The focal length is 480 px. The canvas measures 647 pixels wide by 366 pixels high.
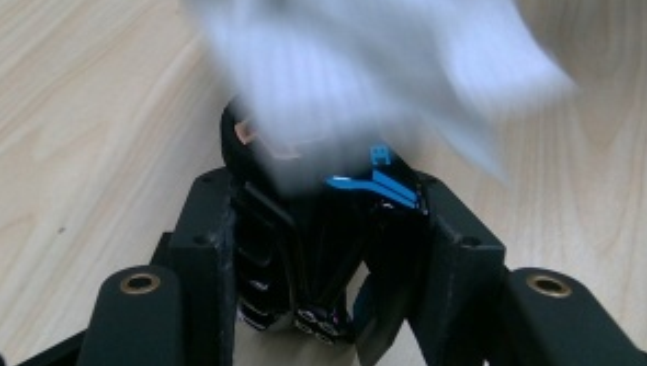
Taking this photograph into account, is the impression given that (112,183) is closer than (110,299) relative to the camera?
No

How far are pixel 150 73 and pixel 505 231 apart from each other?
0.141m

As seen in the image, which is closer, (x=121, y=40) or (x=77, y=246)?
(x=77, y=246)

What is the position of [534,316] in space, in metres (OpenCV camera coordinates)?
(0.027, 0.017, 0.065)

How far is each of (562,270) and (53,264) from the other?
151mm

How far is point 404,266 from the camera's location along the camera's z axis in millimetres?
86

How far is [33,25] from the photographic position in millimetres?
195

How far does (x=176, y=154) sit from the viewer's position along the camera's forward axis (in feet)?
0.530

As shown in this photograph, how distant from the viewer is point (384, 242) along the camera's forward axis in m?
0.089

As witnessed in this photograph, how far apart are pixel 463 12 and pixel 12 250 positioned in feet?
0.459

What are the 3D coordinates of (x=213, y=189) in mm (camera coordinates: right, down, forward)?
(-21, 1, 87)

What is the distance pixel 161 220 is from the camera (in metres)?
0.146

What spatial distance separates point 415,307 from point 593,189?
0.108 m

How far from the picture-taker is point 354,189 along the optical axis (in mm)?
86

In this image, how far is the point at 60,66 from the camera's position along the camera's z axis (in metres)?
0.182

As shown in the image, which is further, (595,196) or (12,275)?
(595,196)

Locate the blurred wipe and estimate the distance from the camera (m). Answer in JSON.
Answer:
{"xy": [356, 31], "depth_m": 0.074}

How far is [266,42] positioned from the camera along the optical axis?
0.072 metres
